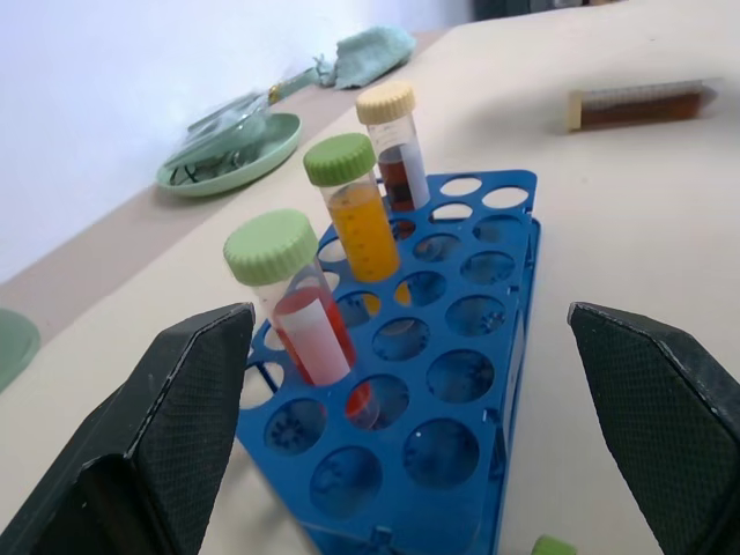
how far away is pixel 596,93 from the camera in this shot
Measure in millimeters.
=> 397
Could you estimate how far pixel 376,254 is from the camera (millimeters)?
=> 239
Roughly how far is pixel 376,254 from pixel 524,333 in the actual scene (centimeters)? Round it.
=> 9
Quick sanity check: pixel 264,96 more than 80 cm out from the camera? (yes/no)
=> no
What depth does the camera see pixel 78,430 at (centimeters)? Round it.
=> 6
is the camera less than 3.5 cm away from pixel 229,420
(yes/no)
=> no
